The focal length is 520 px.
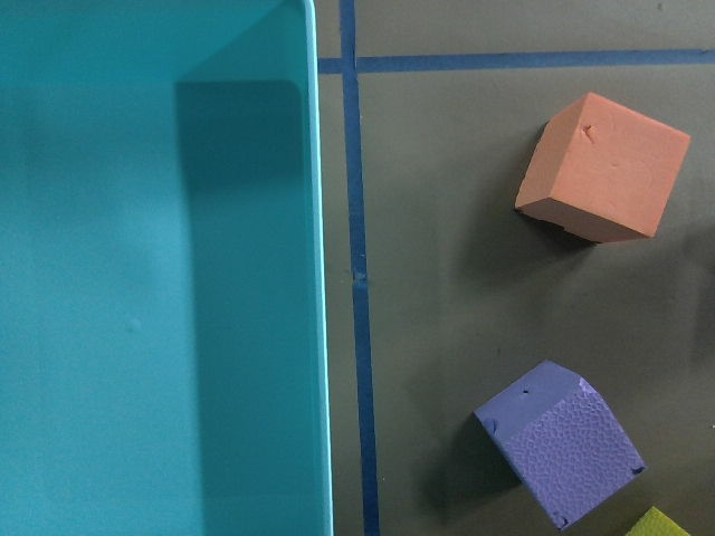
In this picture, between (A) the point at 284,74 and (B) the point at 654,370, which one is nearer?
(A) the point at 284,74

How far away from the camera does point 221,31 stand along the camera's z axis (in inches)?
10.58

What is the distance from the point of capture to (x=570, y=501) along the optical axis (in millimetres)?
284

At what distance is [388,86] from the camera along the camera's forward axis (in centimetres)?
33.2

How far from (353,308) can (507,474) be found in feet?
0.491

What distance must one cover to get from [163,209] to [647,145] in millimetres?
283

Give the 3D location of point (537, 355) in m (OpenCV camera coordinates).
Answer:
(0.118, 0.056, 0.341)

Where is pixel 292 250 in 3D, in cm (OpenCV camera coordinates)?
(-4.2, -1.3, 33.0)

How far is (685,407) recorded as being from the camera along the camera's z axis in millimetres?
348

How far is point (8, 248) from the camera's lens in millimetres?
320

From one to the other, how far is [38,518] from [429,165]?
0.334 metres

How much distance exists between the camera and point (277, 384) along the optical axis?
331mm

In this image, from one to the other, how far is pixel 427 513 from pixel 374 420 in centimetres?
7.1

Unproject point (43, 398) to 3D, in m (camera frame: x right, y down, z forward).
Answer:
(-0.197, 0.079, 0.324)

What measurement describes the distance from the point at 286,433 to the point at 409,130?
0.210 meters

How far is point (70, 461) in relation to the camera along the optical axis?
0.326 m

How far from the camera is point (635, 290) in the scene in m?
0.344

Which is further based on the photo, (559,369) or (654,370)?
(654,370)

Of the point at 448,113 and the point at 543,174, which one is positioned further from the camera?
the point at 448,113

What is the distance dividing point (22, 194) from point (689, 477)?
470 mm

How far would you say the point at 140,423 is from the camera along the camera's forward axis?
0.327 meters
